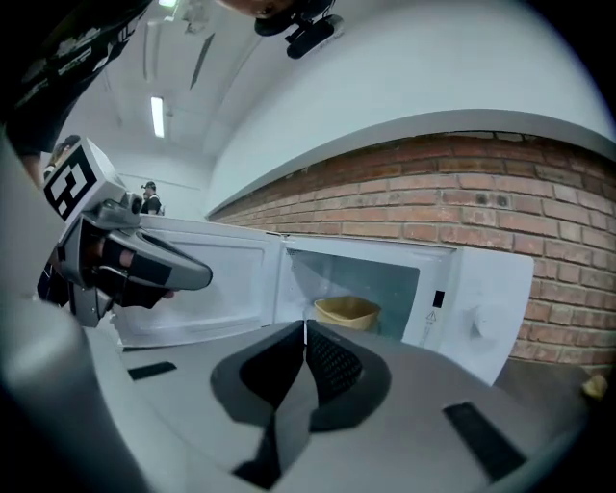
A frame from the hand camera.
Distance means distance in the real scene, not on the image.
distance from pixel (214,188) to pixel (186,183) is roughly 1.099 metres
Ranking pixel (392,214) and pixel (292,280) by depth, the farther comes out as pixel (392,214).
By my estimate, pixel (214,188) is 2.215 metres from the camera.
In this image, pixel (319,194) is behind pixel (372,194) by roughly 0.192 metres.
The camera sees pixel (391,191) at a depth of 0.456 metres.
